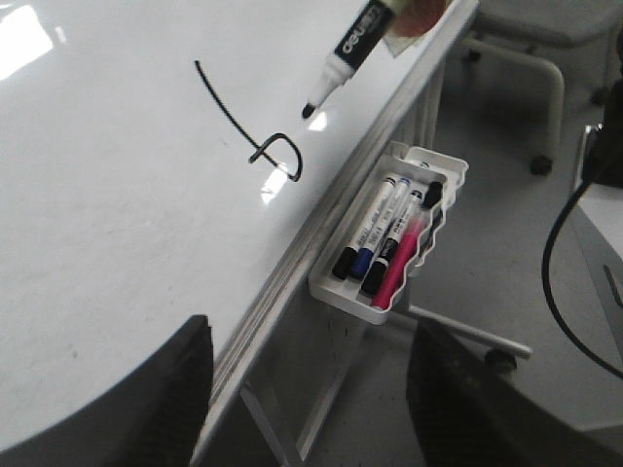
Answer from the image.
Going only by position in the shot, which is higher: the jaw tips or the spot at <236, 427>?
the jaw tips
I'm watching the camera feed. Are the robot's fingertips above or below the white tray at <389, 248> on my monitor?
below
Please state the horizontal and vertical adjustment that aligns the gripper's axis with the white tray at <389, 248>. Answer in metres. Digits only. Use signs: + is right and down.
0.084, 0.132
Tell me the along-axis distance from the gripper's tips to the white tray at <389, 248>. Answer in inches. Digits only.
13.7
